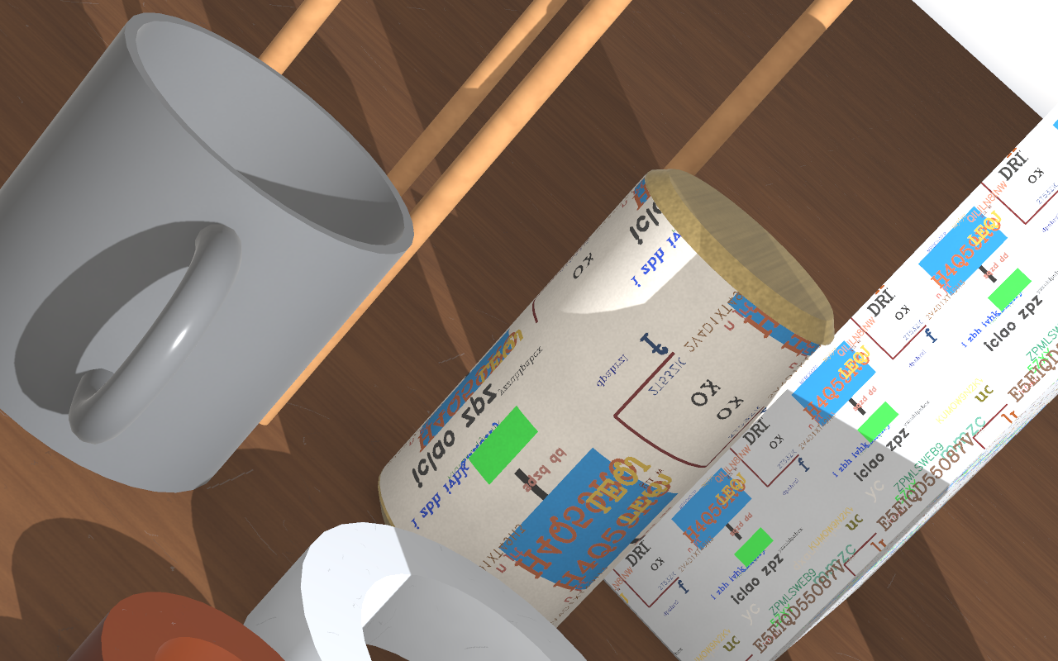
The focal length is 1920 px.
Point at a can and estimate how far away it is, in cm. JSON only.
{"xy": [611, 393], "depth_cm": 48.9}
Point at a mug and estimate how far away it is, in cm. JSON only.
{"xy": [140, 234], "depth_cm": 41.9}
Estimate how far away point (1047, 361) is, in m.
0.545
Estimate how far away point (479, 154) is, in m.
0.490
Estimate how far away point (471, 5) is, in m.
1.123
